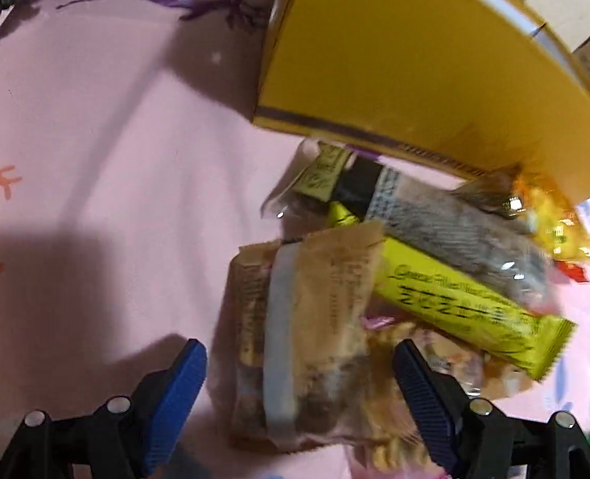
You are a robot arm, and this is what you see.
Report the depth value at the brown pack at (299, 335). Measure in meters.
0.10 meters or so.

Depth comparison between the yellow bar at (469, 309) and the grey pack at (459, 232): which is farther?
The grey pack, I'd say.

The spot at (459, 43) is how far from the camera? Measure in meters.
Around 0.11 meters.

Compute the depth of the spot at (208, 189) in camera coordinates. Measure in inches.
It's 6 inches away.

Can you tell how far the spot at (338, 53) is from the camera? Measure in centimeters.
About 12 centimeters from the camera.

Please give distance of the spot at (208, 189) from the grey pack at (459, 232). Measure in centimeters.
My estimate is 12 centimeters.

